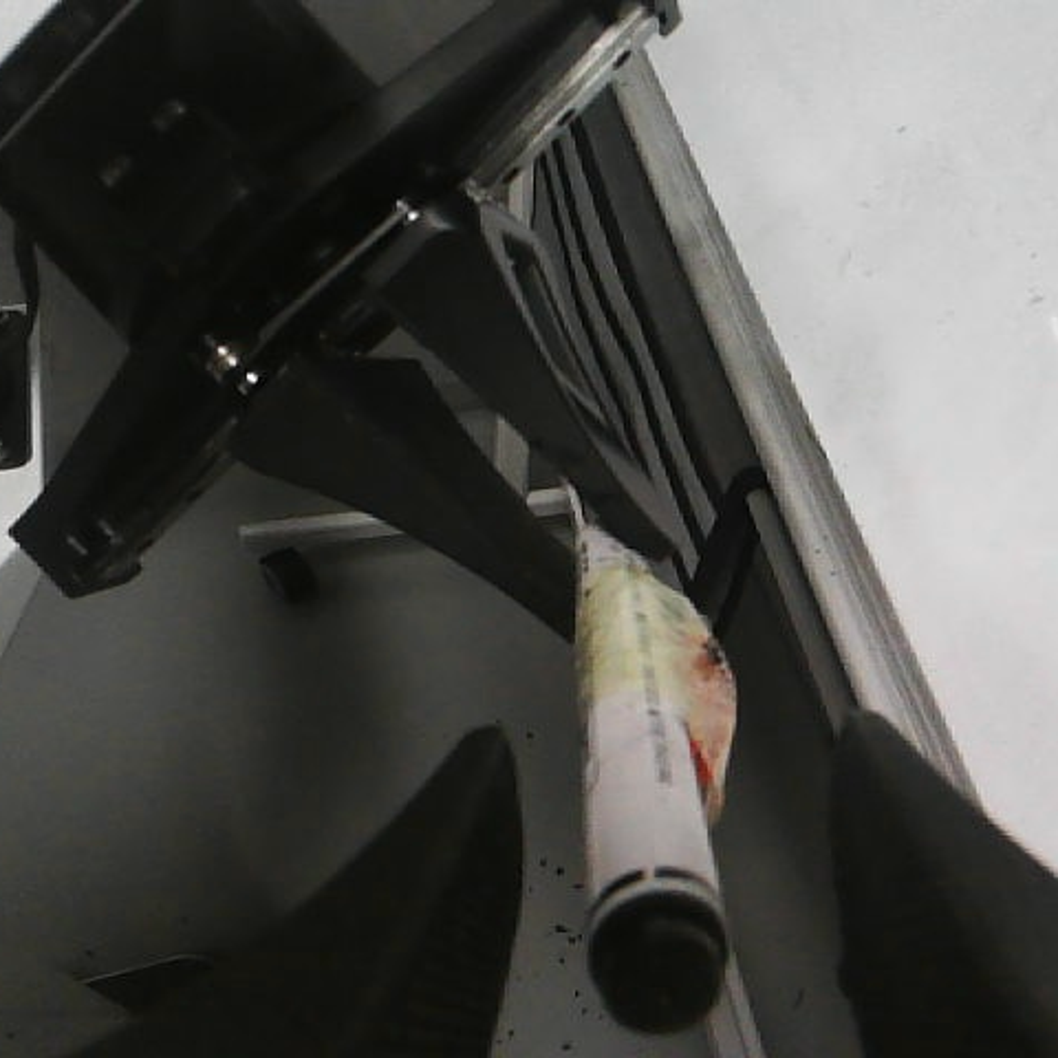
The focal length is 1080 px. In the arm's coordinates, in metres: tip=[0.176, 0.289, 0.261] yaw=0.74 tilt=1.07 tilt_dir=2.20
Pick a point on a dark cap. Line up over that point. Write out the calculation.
Dark cap: pixel (655, 955)
Where the gripper would land: (687, 799)
Error right in the picture ≈ -0.005 m
Error up in the picture ≈ -0.019 m
Picture right, in the arm's axes = (cos(yaw), sin(yaw)) = (cos(0.74), sin(0.74)) = (0.738, 0.674)
Picture up, in the arm's axes = (-sin(yaw), cos(yaw)) = (-0.674, 0.738)
Move = error right · picture right + error up · picture up = -0.005 · (0.738, 0.674) + (-0.019) · (-0.674, 0.738) = (0.009, -0.017) m
New position = tip + move = (0.176, 0.289) + (0.009, -0.017) = (0.185, 0.272) m
Length of the move = √(0.009² + (-0.017)²) = 0.019 m
Lined up before the move (within 0.02 m)? 0.019 < 0.02, so yes
